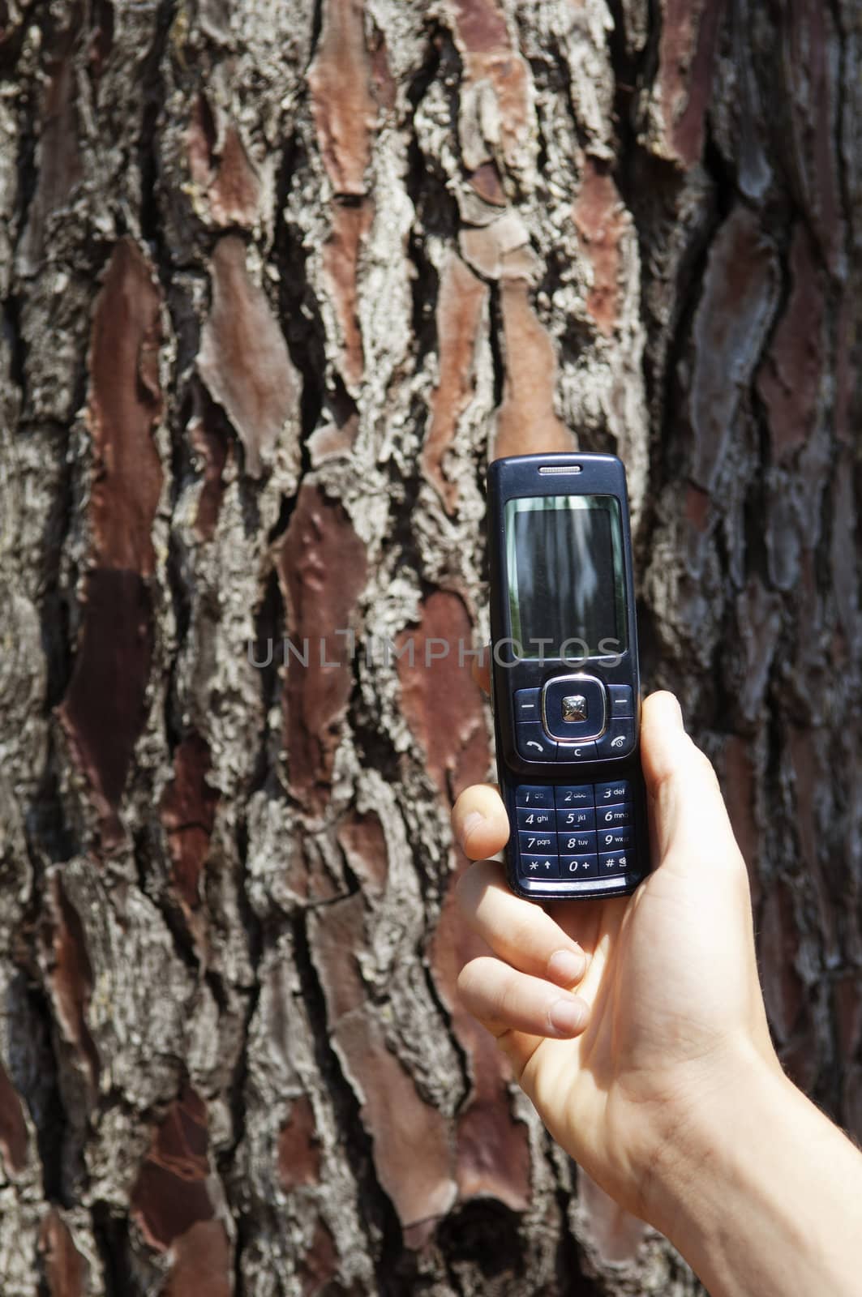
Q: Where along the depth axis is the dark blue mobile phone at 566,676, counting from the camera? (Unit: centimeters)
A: 50.9 centimeters, roughly.
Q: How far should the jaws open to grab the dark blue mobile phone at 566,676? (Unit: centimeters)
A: Around 4.4 centimeters across.
